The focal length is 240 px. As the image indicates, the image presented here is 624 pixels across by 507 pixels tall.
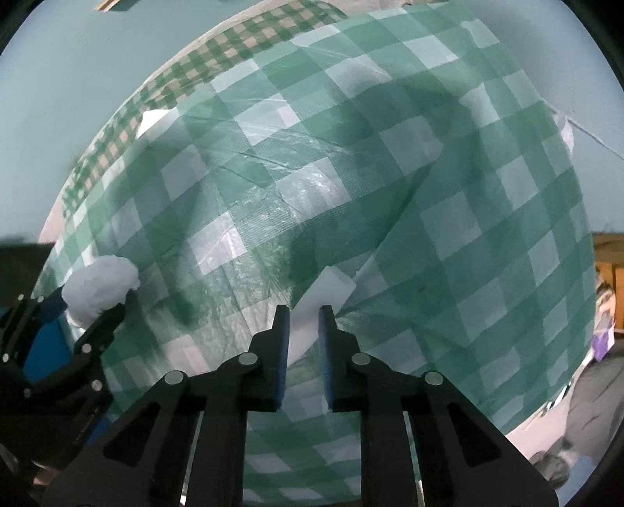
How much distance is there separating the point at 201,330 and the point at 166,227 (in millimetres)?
78

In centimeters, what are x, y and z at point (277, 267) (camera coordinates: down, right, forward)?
(0.9, -1.4, 14.2)

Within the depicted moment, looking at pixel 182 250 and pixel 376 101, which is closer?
pixel 376 101

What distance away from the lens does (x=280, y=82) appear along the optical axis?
0.136 metres

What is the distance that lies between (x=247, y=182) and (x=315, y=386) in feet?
0.457

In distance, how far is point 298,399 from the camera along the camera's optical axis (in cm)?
14.4

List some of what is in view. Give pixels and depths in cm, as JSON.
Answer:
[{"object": "checked cloth", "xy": [390, 194], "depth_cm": 13.0}]

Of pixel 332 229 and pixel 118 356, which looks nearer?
pixel 332 229

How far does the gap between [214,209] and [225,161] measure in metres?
0.033

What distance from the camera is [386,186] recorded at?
0.130 metres

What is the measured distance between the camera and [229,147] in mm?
144

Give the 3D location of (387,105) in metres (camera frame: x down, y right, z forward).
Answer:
(-0.093, 0.054, 0.126)

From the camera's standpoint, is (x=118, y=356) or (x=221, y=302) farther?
(x=118, y=356)

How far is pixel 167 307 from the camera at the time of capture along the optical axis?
15.7 centimetres

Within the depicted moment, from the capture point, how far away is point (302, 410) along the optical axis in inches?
5.67

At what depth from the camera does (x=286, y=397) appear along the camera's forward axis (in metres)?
0.146

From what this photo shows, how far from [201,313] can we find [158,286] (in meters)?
0.042

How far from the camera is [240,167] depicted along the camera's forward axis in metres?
0.143
